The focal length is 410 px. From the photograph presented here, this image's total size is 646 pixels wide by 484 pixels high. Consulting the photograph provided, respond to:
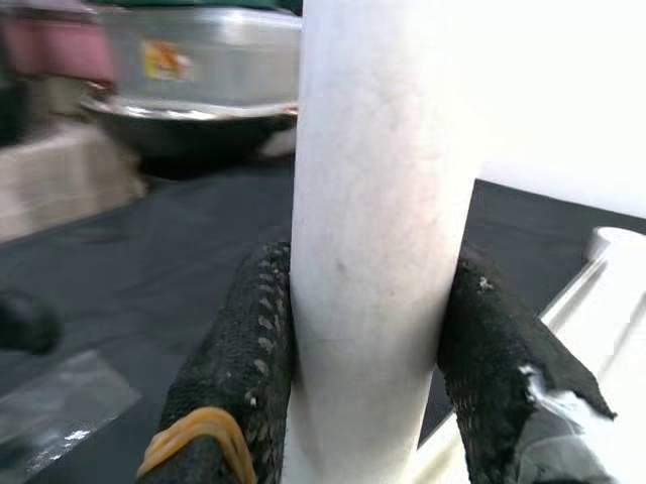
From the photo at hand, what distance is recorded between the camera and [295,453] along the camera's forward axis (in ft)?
0.297

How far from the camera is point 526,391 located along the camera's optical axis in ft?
0.186

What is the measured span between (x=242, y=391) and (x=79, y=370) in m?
0.277

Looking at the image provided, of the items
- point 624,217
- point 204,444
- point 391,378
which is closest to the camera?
point 204,444

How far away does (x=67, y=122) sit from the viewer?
2.428ft

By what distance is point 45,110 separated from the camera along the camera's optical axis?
0.762m

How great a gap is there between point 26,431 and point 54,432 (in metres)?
0.016

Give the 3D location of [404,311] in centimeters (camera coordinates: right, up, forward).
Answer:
(1.4, -1.2, 7.0)

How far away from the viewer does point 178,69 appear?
0.596 meters

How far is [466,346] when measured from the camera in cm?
6.9

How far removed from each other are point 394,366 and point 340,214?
31 millimetres

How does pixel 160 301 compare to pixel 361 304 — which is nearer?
pixel 361 304

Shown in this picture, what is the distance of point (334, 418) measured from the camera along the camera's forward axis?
82mm

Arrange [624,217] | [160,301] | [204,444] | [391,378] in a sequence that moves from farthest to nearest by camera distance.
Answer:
[624,217]
[160,301]
[391,378]
[204,444]

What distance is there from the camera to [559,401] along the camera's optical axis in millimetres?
55

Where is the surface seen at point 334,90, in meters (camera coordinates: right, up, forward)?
(0.002, 0.022, 0.060)

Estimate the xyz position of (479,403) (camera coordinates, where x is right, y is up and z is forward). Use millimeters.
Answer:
(24, -26, 63)

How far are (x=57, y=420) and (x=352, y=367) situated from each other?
253 mm

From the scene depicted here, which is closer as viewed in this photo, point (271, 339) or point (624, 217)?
point (271, 339)

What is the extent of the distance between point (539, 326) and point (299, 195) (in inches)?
1.72

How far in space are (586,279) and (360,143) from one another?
38.9 centimetres

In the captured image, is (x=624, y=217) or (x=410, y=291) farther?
(x=624, y=217)

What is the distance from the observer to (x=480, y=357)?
2.53 inches
